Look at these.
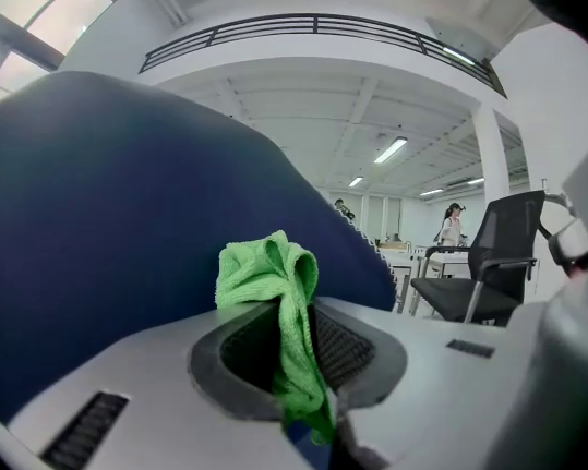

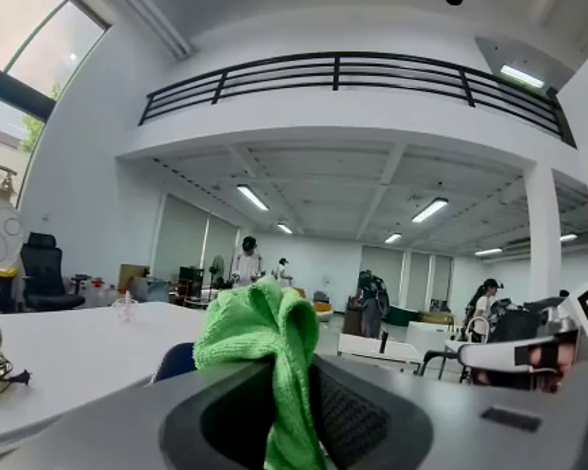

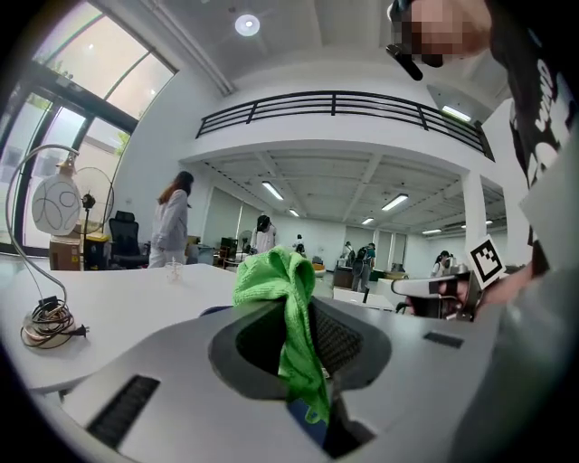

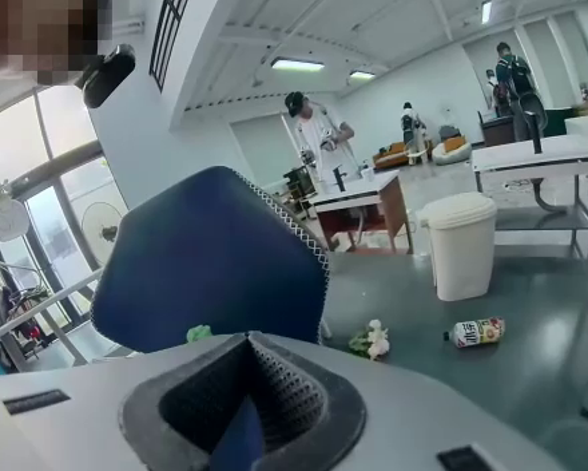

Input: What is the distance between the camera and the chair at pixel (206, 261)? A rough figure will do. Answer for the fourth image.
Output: Roughly 0.3 m
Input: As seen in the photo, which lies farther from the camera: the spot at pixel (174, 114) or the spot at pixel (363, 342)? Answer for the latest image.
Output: The spot at pixel (174, 114)
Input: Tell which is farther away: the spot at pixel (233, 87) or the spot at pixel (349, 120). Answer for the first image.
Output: The spot at pixel (349, 120)
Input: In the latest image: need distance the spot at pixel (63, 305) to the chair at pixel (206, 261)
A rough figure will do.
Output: Roughly 4.0 m
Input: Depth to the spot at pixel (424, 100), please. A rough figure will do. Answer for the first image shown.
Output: Roughly 1.6 m
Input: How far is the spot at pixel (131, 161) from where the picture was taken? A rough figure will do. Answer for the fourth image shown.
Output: Roughly 2.5 m
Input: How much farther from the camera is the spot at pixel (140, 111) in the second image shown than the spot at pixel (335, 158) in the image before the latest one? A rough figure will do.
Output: 0.5 m
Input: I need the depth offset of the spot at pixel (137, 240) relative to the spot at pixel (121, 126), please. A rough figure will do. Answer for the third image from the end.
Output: Roughly 0.6 m
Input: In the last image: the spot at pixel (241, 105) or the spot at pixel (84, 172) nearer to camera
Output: The spot at pixel (84, 172)
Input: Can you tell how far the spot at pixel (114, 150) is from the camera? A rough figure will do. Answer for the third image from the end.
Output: Roughly 2.5 m
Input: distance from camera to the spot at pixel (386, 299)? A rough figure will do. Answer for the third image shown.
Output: Roughly 1.5 m
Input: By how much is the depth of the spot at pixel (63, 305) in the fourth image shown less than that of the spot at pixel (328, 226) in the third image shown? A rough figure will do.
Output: 3.1 m
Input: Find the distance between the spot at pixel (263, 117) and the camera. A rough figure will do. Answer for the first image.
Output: Roughly 2.6 m
